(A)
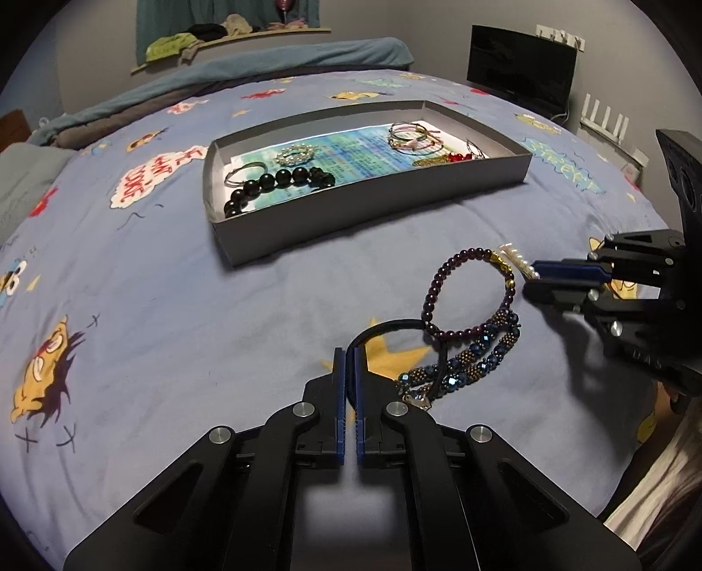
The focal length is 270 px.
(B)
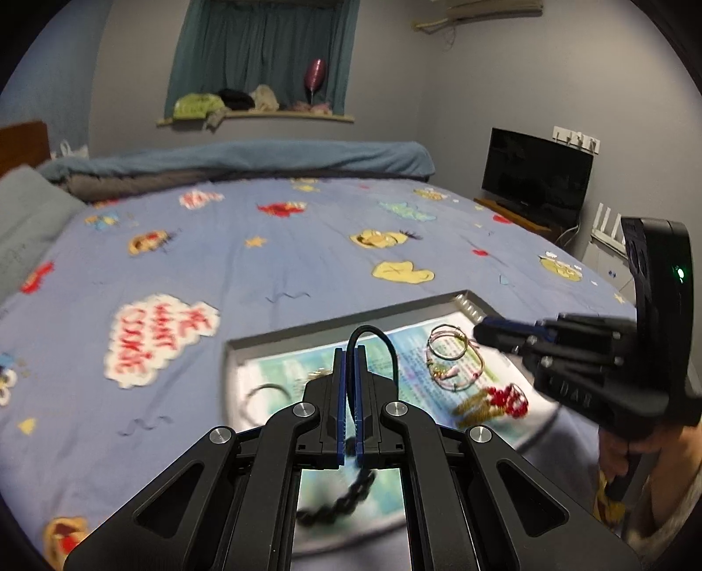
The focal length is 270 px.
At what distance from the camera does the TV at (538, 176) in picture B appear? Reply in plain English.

Approximately 117.2 cm.

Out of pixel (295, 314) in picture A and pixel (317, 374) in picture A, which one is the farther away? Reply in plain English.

The farther one is pixel (295, 314) in picture A.

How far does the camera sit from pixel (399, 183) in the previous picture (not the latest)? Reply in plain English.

It's 16.8 cm away.

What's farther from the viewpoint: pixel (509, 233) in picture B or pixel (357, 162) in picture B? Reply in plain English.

Pixel (357, 162) in picture B, by depth.

